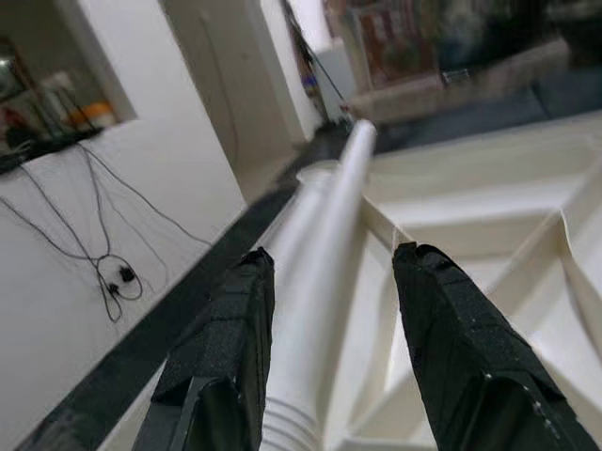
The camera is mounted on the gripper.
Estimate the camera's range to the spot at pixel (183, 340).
about 2.7 inches
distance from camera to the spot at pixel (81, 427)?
about 9.6 inches
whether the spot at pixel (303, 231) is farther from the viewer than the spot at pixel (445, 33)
no
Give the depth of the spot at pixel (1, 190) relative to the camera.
about 44.2 inches
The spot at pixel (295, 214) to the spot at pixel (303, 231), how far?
about 1.4 inches
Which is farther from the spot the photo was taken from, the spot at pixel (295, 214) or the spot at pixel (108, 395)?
the spot at pixel (295, 214)
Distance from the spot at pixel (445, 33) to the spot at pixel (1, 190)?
about 50.6 inches
